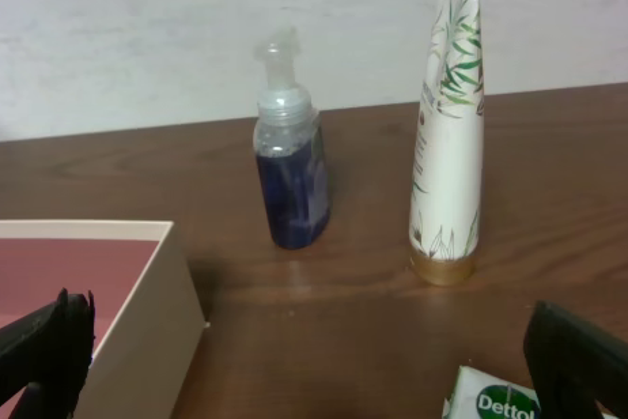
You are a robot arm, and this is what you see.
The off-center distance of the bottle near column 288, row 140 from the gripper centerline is 15 mm left.
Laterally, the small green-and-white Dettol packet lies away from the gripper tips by 89 mm right.
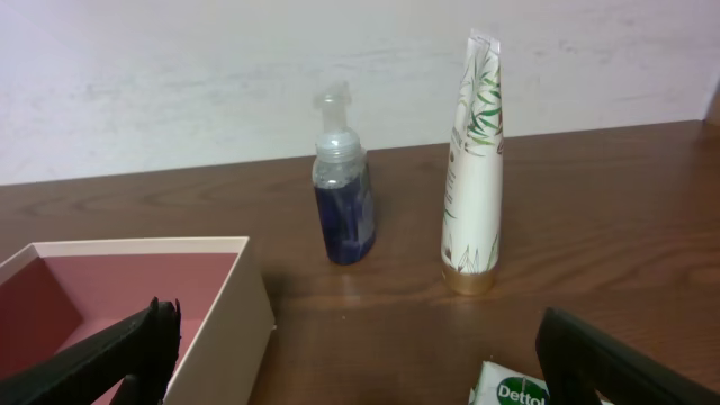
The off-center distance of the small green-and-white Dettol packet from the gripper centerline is 89 mm right.
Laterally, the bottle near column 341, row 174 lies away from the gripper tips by 15 mm left.
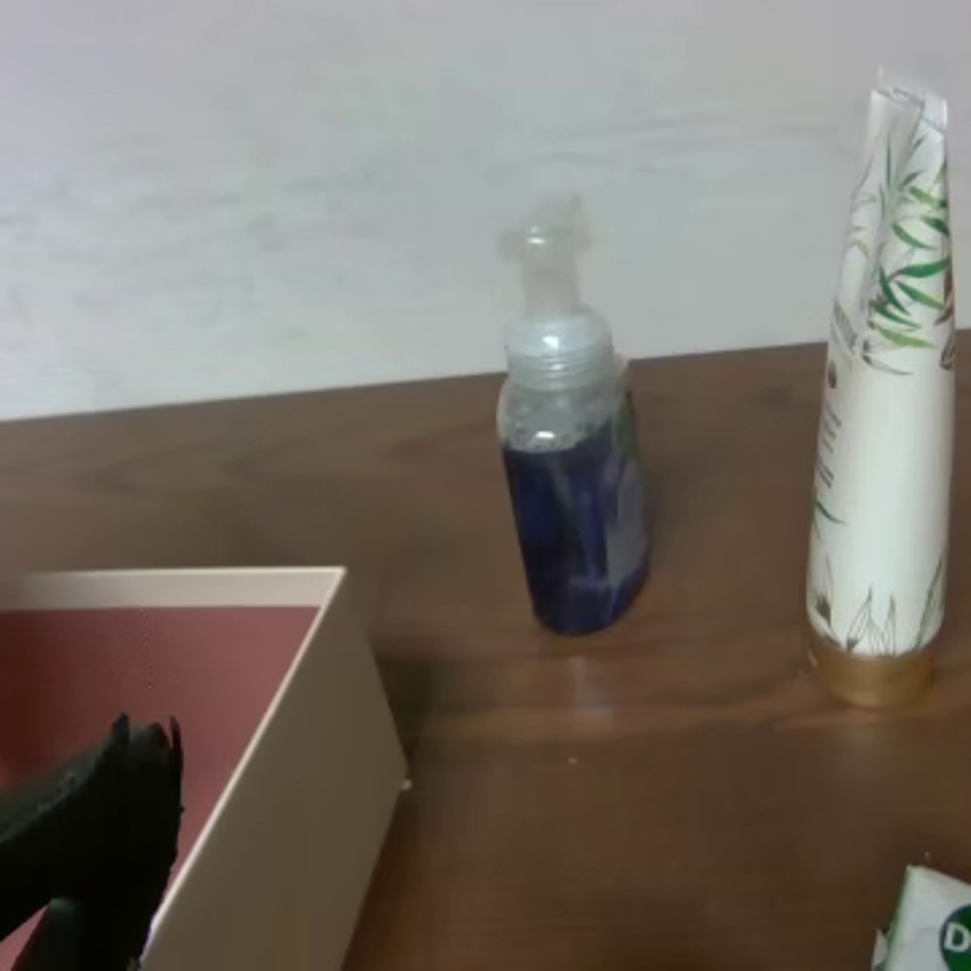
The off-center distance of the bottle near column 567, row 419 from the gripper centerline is 15 mm left.
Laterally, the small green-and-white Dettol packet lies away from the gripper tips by 89 mm right.
